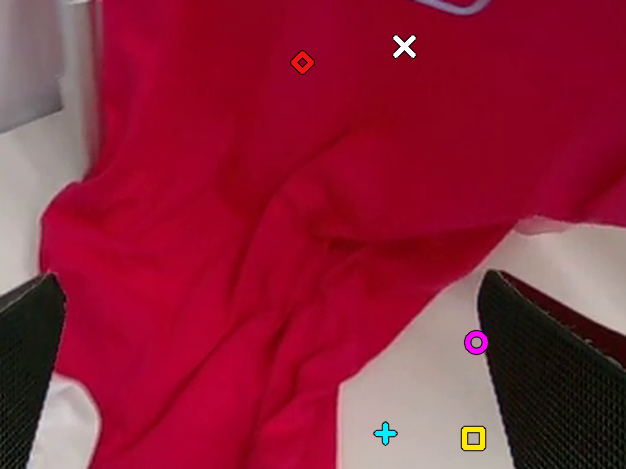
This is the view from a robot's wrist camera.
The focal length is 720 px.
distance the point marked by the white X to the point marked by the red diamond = 0.09 m
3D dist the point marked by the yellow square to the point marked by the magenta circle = 0.08 m
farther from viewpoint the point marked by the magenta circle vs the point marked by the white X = the point marked by the magenta circle
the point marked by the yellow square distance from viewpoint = 0.56 m
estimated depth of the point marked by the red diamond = 0.54 m
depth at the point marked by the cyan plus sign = 0.55 m
